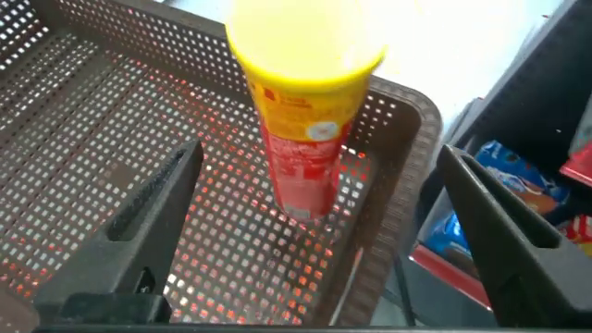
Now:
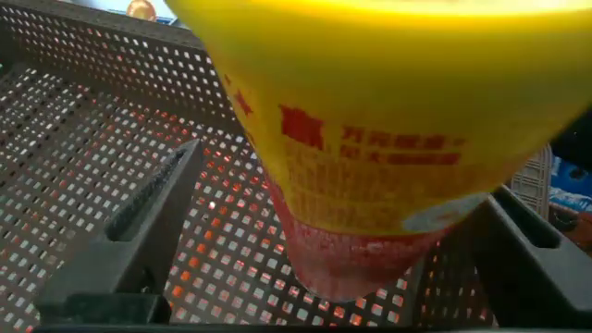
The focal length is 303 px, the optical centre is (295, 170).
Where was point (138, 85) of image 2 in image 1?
[157, 54]
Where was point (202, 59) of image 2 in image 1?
[209, 40]
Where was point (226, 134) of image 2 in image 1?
[224, 98]
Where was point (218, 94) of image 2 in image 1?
[221, 68]
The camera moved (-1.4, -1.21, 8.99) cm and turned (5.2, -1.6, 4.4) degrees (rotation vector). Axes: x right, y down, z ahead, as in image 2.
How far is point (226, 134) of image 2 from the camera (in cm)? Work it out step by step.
Match in image 1: (224, 98)
Lens distortion: small
With the camera's turn undone = (224, 98) rotated by (-5.2, 1.6, -4.4) degrees = (230, 132)
Parallax in x = 230 − 226 = 4 px, too small to triangulate
Depth ≈ 30.0 cm
